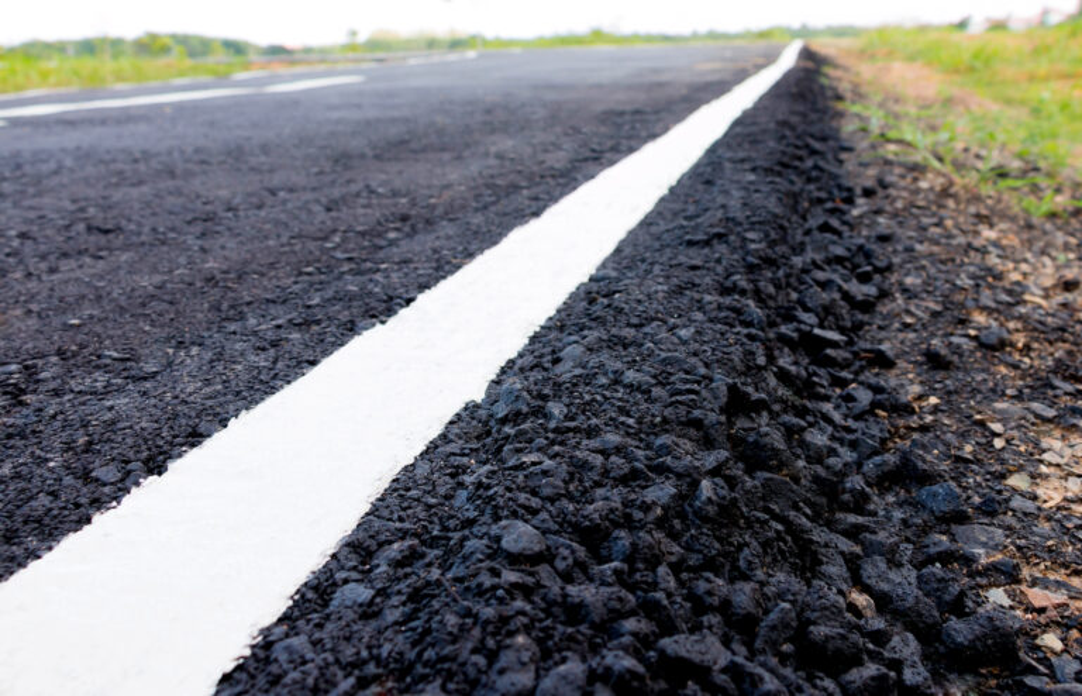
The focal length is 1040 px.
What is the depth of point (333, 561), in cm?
39.2
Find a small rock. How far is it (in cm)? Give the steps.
Location: (982, 637)
Opposite edges: (943, 641), (1015, 634)
Size in pixels = √((1015 − 943)² + (641 − 634)²) = 72 px
True size ≈ 2.8 cm
Distance from the camera = focal length × true size / size in pixels = 1040 × 2.8 / 72 = 40.4 cm
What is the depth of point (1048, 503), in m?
0.445
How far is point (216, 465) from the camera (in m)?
0.417
